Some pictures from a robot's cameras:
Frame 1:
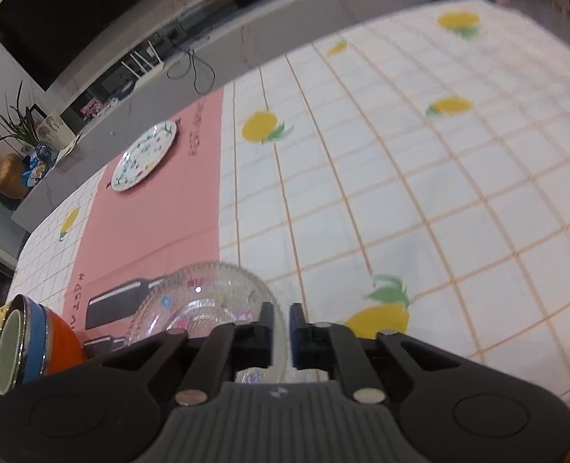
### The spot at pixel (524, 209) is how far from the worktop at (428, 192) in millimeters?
74 mm

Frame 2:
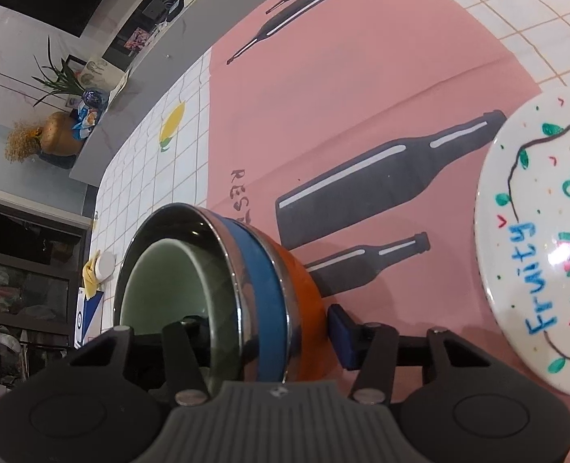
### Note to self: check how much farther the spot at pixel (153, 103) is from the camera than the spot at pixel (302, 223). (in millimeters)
1237 mm

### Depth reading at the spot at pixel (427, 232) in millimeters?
156 mm

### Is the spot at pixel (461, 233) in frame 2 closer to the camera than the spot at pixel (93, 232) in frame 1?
yes

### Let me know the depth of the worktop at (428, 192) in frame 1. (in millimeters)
202 mm

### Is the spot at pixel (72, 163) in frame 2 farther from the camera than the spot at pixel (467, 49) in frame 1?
yes

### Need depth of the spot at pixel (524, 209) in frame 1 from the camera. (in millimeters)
160 mm

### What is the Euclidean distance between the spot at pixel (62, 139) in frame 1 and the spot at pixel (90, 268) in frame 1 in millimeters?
1688 mm

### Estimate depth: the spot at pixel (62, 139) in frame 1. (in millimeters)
1448 mm

